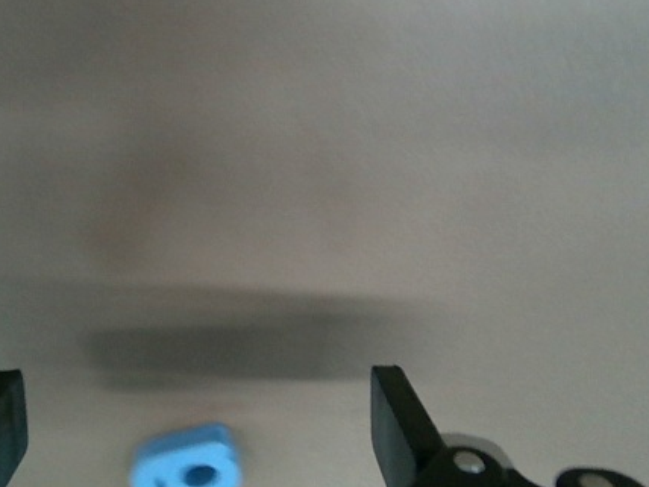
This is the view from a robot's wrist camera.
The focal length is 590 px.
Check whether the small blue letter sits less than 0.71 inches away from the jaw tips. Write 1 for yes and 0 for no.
0

